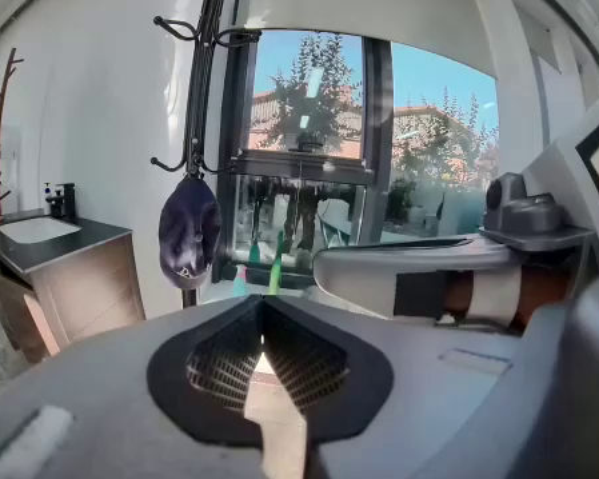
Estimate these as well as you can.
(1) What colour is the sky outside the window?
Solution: The sky is blue.
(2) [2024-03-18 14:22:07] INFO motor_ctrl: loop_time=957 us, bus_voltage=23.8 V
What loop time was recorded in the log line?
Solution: The recorded loop time was 957 us.
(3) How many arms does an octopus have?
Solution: An octopus has eight arms.
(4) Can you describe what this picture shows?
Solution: It shows a bright room seen from behind a grey device, with a dark coat rack holding a cap, a sink on a cabinet to the left, and a large window looking out on trees and buildings.
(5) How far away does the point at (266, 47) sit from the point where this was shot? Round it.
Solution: 0.75 meters.
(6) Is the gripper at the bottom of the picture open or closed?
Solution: I can't tell for sure.
